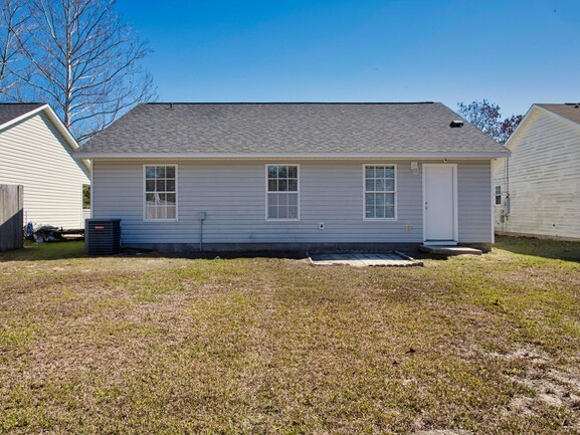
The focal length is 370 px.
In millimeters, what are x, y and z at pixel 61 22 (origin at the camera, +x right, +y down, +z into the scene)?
(-12274, -10496, 19777)

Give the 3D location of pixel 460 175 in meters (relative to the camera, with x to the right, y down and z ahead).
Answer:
(4.60, -1.14, 9.78)

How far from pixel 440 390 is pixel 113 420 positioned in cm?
211

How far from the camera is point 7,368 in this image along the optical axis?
285 cm

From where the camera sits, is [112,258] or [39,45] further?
[39,45]

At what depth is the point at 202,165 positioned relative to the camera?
9.87 metres

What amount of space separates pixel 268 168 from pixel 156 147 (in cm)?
301

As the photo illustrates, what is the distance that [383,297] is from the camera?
507cm

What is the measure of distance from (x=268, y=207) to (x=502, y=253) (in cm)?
635

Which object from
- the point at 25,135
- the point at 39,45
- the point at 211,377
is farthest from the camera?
the point at 39,45

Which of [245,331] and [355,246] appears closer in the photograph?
[245,331]

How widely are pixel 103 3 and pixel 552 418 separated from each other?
82.5 feet

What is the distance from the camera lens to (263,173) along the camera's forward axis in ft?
32.6

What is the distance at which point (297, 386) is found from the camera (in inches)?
101

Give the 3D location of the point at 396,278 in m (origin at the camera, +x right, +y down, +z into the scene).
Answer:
(1.85, 1.06, 6.32)

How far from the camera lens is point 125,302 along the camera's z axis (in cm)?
478

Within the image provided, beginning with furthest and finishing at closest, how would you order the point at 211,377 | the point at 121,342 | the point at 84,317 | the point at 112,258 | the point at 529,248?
1. the point at 529,248
2. the point at 112,258
3. the point at 84,317
4. the point at 121,342
5. the point at 211,377

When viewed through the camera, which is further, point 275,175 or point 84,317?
point 275,175

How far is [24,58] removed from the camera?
2014cm

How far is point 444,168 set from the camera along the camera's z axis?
983cm

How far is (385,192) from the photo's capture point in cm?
988

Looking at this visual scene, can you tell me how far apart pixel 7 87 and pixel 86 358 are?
2381cm

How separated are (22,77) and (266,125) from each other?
17.5 metres
